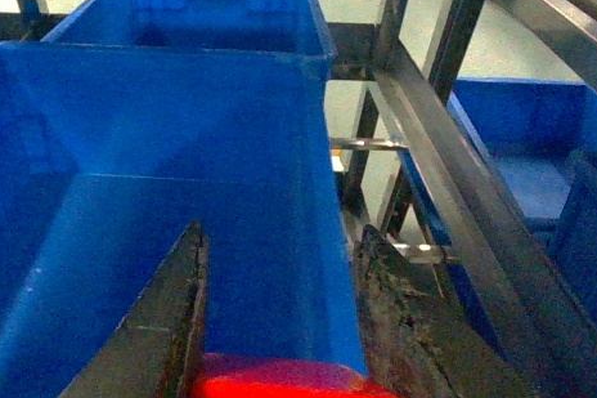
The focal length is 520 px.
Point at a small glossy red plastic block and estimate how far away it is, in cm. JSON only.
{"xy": [296, 393], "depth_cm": 6.5}
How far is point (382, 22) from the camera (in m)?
0.920
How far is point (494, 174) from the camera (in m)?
0.596
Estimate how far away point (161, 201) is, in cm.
56.5
